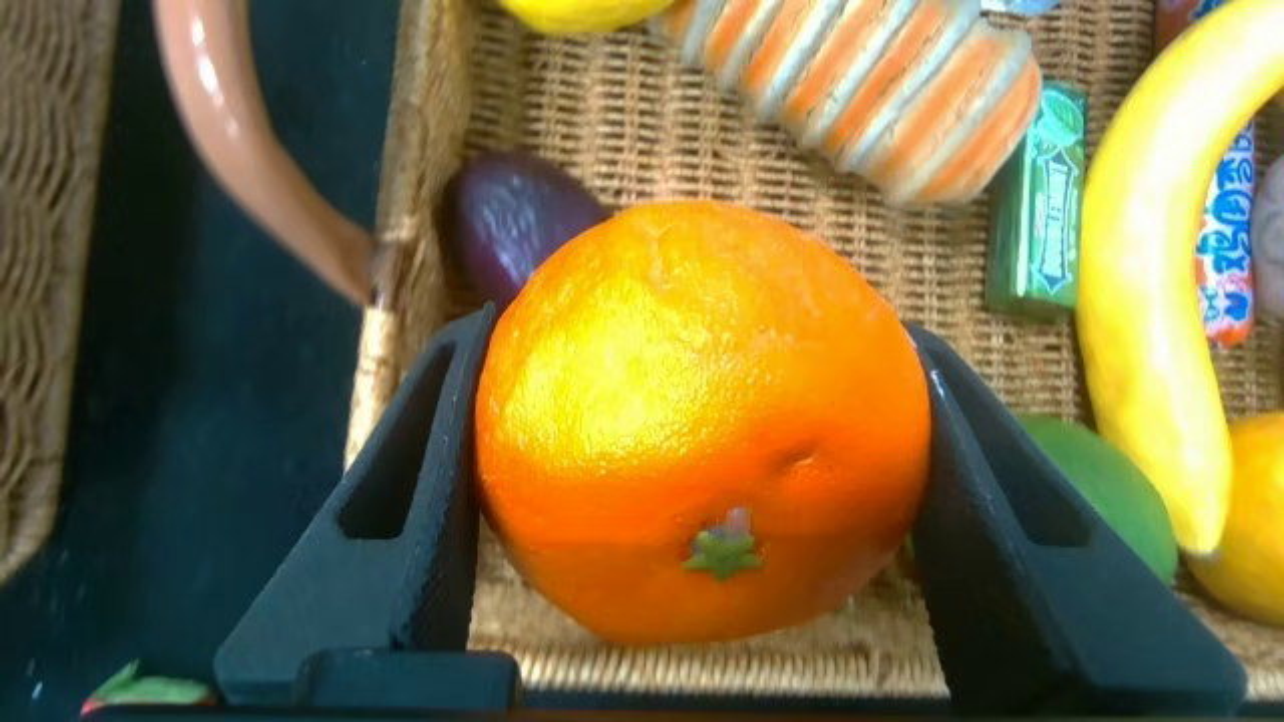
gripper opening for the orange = 2.7 in
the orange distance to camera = 3.2 in
